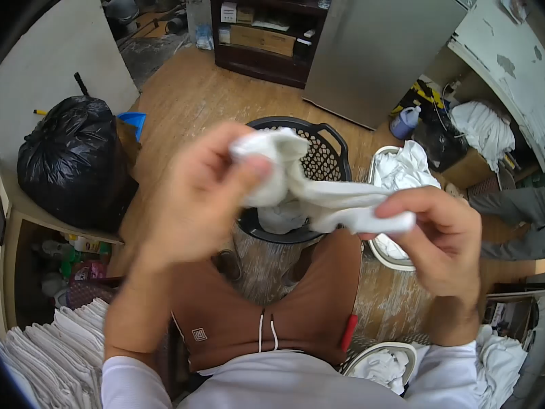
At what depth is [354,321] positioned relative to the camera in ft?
1.439

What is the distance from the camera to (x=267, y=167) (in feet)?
0.490

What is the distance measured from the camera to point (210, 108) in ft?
3.748

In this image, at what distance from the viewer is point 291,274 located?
0.858m

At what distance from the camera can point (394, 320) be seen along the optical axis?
2.889ft

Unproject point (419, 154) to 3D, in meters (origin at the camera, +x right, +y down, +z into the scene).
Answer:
(0.575, -0.201, 0.657)

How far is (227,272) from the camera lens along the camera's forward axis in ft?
2.548

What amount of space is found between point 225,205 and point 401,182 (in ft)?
2.085

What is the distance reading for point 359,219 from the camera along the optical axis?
14.9 centimetres

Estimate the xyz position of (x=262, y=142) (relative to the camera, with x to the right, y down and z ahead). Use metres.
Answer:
(-0.007, -0.044, 0.145)

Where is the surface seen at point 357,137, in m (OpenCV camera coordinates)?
(0.529, -0.424, 1.180)

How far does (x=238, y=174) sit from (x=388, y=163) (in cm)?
66.9

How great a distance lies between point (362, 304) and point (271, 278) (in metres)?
0.492

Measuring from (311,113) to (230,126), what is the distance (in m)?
1.205

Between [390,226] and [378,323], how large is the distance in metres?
1.075

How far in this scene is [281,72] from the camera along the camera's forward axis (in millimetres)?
1158

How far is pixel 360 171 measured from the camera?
112.8cm
